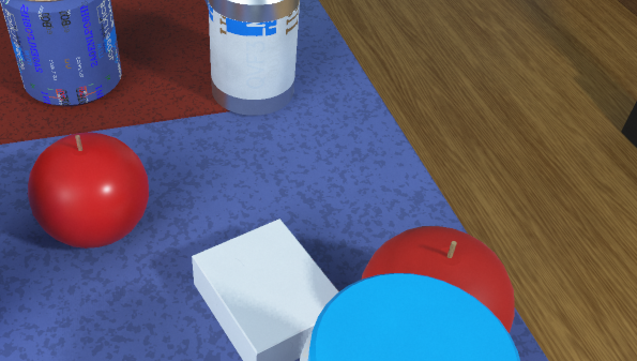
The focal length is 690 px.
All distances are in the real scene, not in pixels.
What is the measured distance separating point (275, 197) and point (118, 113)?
14.6 cm

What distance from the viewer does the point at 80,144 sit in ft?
1.262

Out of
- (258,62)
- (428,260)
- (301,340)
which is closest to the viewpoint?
(428,260)

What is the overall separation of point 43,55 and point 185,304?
213mm

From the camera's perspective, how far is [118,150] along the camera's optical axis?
1.306 feet

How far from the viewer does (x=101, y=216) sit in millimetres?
384

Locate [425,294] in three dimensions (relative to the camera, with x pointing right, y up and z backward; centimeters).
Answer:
(4.2, -4.5, -27.2)

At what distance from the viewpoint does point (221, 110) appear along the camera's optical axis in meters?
0.524

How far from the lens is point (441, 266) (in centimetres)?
33.8

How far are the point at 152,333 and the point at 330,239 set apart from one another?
0.419 feet

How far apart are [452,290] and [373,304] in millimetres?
33

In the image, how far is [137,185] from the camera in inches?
15.68

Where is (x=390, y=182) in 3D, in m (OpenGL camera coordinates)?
(0.050, -0.002, -0.484)

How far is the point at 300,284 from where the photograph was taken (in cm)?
38.0

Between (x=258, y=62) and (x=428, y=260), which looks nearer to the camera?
(x=428, y=260)

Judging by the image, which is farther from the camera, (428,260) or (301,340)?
(301,340)

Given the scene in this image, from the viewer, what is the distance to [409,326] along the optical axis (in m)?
0.260
